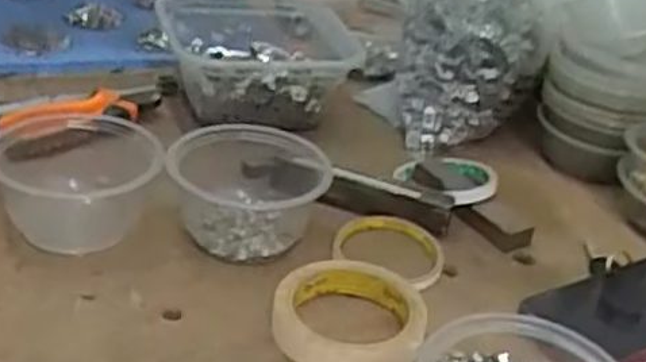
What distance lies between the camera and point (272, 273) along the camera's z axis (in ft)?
1.99

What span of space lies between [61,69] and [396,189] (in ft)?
1.21

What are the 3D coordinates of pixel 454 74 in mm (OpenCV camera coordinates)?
(119, -96, 783)

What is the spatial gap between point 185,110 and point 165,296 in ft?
0.92

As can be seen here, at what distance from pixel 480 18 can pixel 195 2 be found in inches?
11.13

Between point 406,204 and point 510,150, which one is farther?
point 510,150

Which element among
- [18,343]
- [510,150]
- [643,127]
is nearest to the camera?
[18,343]

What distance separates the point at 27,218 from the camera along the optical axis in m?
0.64

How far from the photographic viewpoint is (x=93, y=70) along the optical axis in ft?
2.75

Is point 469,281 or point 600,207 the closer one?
point 469,281

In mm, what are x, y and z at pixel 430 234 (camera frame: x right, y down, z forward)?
(84, 42, 674)

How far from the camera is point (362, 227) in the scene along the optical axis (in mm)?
672

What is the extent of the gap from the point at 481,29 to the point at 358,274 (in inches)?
12.06

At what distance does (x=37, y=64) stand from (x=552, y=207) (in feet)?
1.60

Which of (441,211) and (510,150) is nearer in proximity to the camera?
(441,211)

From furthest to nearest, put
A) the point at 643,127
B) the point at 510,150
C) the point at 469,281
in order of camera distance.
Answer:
the point at 510,150 → the point at 643,127 → the point at 469,281

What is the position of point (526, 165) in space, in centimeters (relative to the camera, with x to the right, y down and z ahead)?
(18.8, -1.4, 79.9)

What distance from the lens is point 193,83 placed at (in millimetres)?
766

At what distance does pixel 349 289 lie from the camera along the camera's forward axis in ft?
1.95

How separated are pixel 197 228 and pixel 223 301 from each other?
7.9 cm

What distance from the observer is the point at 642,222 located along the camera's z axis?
703 millimetres

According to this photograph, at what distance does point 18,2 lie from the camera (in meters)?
0.96

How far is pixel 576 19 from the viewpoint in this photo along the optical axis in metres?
0.79
